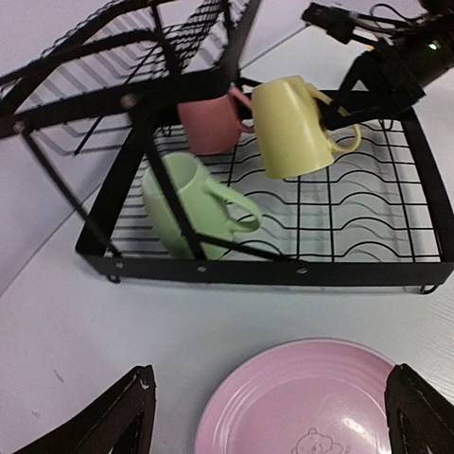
If you swept your gaze across the photo from one side edge to the other, which edge, left or right, should you start from to reach the pink plate at (308, 407) as late as possible?
A) right
B) left
-> B)
With x increasing to the right across the image, is the x-coordinate of the yellow mug at (294, 128) less than that of the pink mug at (212, 120)?
A) no
B) yes
-> A)
Starting at the middle of the photo, does the path to the pink plate at (308, 407) head away from or towards the left border?
A) away from
B) towards
-> A)
If the pink mug at (212, 120) slid a bit leftward in the camera's view, would the room between it and the gripper become larger or smaller?
A) smaller
B) larger
-> B)
